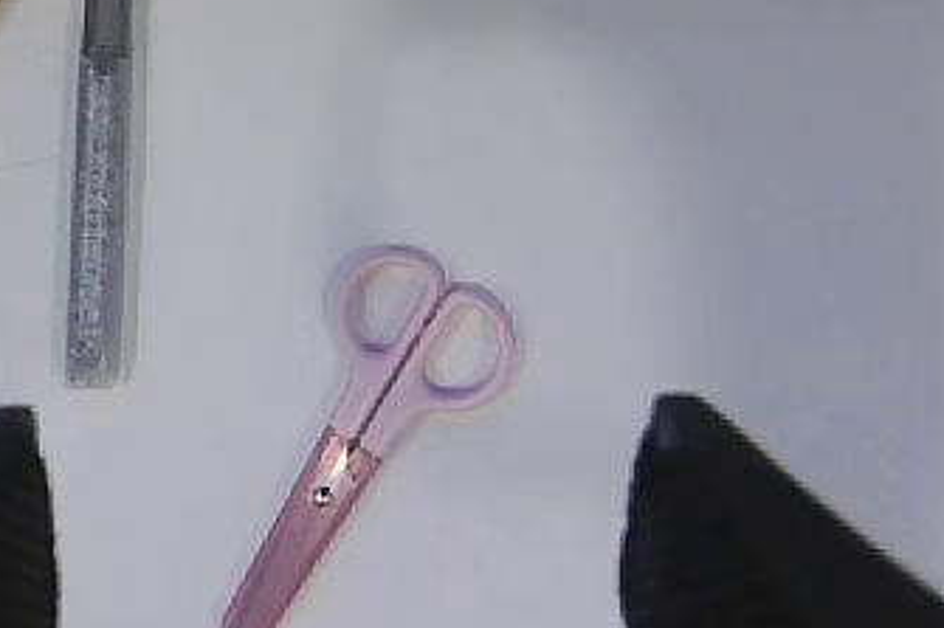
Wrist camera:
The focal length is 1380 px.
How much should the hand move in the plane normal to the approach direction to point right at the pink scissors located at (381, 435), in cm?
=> 1.8 centimetres to the right, then 15.9 centimetres down.
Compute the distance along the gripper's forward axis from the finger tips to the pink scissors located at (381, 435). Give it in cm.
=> 21.9 centimetres.
